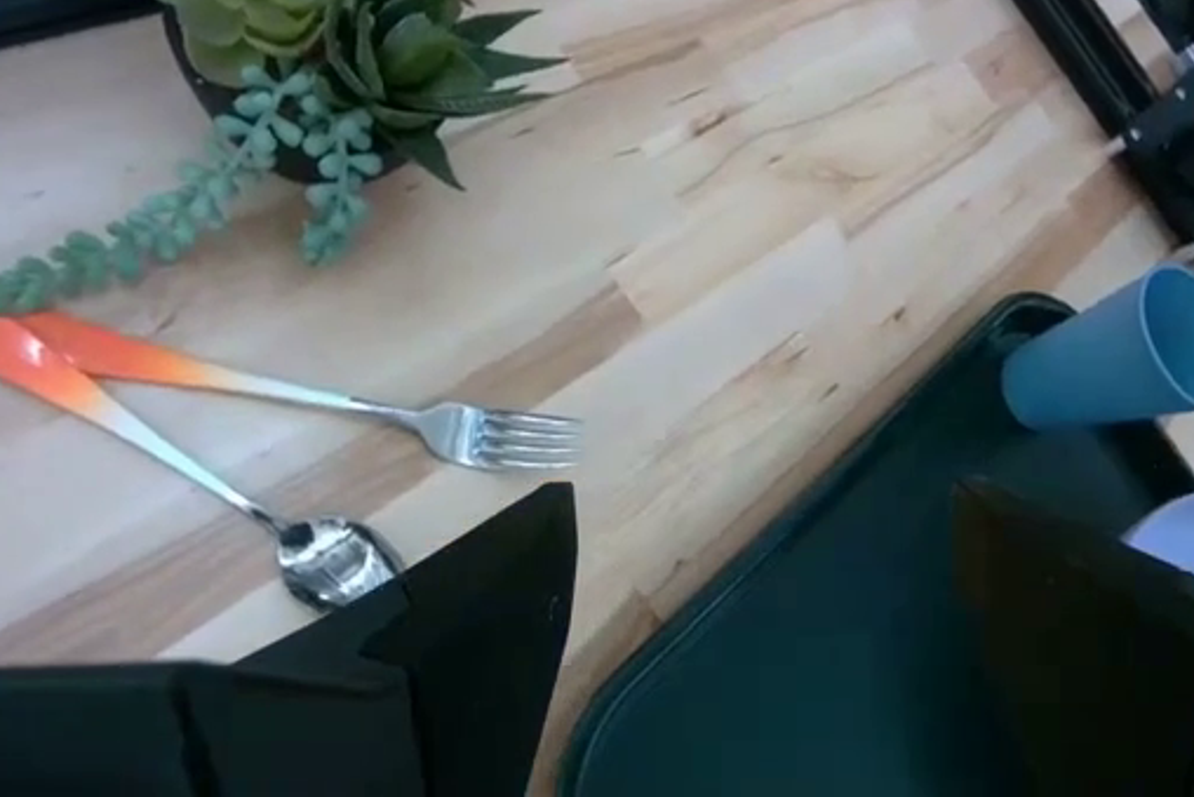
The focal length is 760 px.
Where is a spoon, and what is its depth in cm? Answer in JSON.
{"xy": [337, 560], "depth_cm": 28.6}
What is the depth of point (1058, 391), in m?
0.45
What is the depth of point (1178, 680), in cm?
6.3
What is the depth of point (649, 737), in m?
0.32
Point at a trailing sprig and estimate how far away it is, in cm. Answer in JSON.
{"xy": [153, 233], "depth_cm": 28.3}
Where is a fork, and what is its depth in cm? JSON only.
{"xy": [487, 440], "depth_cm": 32.8}
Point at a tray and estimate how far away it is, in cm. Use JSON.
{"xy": [802, 690], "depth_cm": 35.9}
